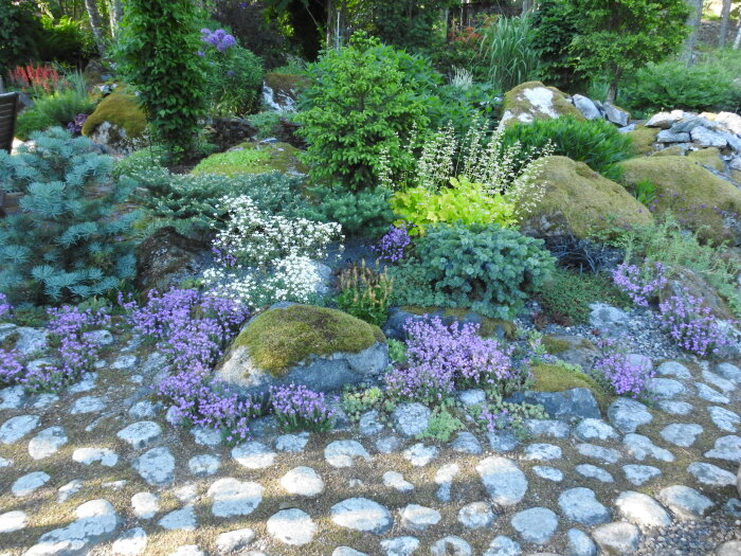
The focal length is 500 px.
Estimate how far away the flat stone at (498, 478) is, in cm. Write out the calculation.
Edge pixels: (491, 456), (516, 504)
Physical size: about 32.1 cm
Size in the image = sqrt((516 - 491)^2 + (504 - 456)^2) = 54 px
Distance from the camera = focal length * physical size / size in the image = 500 * 32.1 / 54 = 297.2 cm
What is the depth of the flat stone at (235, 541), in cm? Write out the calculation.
Edge pixels: (215, 545), (255, 536)
Physical size: about 21.1 cm
Size in the image = sqrt((255 - 215)^2 + (545 - 536)^2) = 41 px
Distance from the camera = focal length * physical size / size in the image = 500 * 21.1 / 41 = 257.3 cm
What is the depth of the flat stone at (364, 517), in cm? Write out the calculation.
Edge pixels: (330, 511), (391, 518)
Physical size: about 33.3 cm
Size in the image = sqrt((391 - 330)^2 + (518 - 511)^2) = 61 px
Distance from the camera = focal length * physical size / size in the image = 500 * 33.3 / 61 = 273.0 cm
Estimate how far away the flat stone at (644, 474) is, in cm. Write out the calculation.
Edge pixels: (622, 469), (661, 472)
Physical size: about 23.4 cm
Size in the image = sqrt((661 - 622)^2 + (472 - 469)^2) = 39 px
Distance from the camera = focal length * physical size / size in the image = 500 * 23.4 / 39 = 300.0 cm
